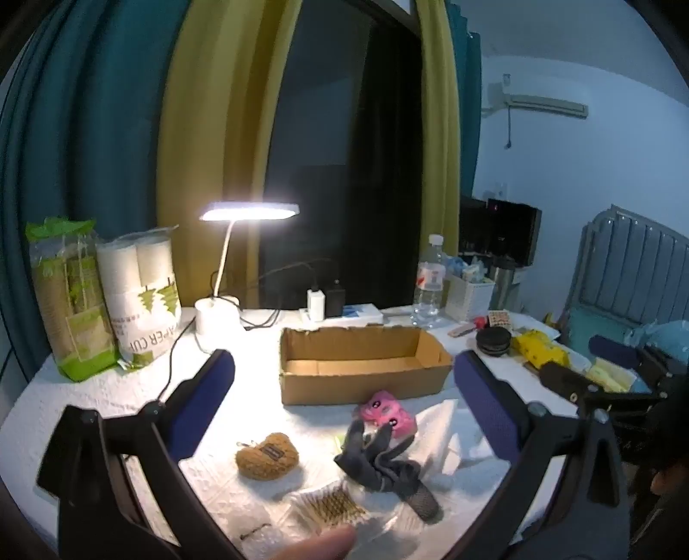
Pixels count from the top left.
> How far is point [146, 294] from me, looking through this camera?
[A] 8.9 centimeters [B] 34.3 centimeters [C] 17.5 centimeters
B
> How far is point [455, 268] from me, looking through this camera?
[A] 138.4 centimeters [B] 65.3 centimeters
B
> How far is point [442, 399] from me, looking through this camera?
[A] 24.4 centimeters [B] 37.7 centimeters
B
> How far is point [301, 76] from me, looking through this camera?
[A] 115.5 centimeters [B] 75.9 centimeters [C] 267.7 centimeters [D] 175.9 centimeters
B
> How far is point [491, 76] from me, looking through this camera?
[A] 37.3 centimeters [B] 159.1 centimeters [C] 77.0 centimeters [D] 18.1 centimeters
B
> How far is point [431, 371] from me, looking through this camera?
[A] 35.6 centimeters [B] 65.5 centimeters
A
